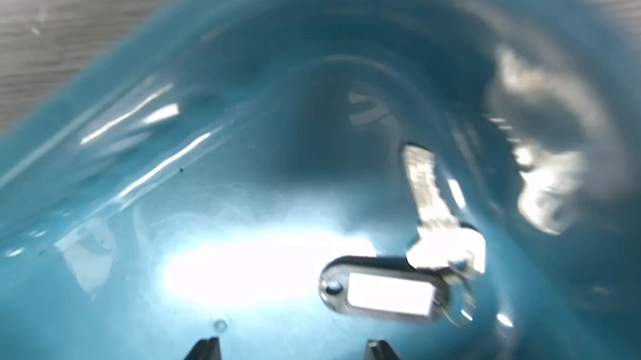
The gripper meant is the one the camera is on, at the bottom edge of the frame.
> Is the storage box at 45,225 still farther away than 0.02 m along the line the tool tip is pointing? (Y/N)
Y
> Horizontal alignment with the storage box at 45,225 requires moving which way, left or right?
From what I can see, left.
